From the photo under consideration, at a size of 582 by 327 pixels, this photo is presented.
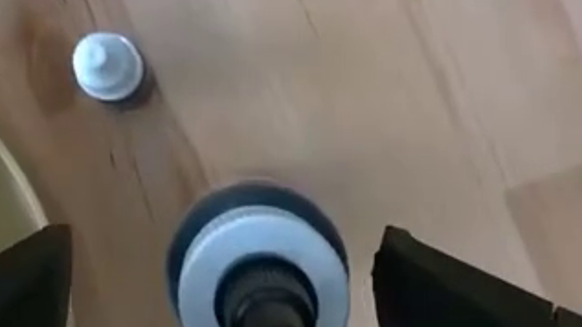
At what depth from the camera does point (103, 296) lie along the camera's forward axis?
0.602 ft

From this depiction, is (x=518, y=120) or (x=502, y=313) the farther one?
(x=518, y=120)

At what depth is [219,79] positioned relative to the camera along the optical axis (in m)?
0.19

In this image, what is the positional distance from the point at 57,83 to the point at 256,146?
6.7 cm

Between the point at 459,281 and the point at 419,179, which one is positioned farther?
the point at 419,179

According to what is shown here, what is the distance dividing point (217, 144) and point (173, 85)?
0.02 metres

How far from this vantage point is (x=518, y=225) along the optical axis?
200mm

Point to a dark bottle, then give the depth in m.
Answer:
[257,278], 0.088 m

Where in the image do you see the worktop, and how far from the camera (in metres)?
[469, 39], 0.198 metres

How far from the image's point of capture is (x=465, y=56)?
0.649ft

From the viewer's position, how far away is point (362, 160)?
19.4 centimetres

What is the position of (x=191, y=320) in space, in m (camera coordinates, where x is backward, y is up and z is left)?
(-0.095, -0.025, 0.016)

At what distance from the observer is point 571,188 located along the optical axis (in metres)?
0.20

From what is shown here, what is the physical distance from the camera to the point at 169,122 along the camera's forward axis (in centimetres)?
18.6

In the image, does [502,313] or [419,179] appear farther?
[419,179]

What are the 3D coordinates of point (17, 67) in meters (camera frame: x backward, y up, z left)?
(-0.180, 0.031, 0.088)

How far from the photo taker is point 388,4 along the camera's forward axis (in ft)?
0.64

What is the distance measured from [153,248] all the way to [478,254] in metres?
0.10

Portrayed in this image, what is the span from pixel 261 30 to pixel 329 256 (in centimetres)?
11.2
